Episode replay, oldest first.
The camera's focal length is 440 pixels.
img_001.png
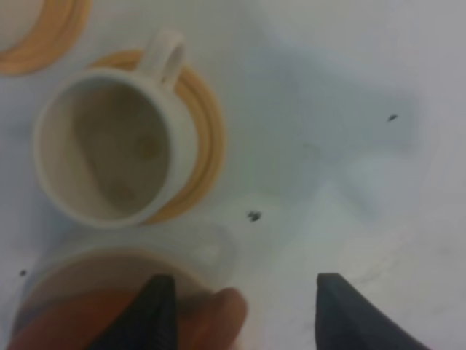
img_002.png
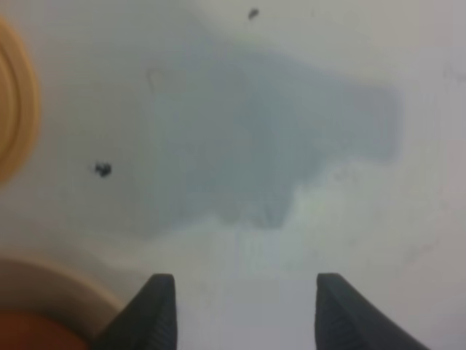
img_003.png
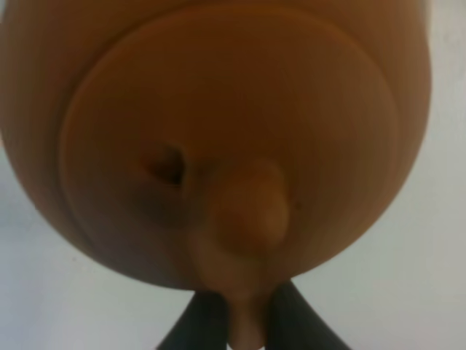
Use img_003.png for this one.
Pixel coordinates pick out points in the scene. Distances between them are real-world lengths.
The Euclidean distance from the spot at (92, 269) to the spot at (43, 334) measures 4.9 centimetres.
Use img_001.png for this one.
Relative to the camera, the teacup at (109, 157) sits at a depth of 20.4 centimetres.
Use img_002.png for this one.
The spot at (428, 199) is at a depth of 17.5 centimetres.
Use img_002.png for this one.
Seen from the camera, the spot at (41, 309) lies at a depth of 17.7 centimetres.
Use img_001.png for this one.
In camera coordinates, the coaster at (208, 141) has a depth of 20.2 centimetres.
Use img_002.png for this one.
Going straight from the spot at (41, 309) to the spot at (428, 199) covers 15.9 centimetres.
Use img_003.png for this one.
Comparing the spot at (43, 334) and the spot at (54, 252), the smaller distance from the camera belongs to the spot at (54, 252).
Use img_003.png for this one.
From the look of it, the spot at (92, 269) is 18.3 centimetres from the camera.
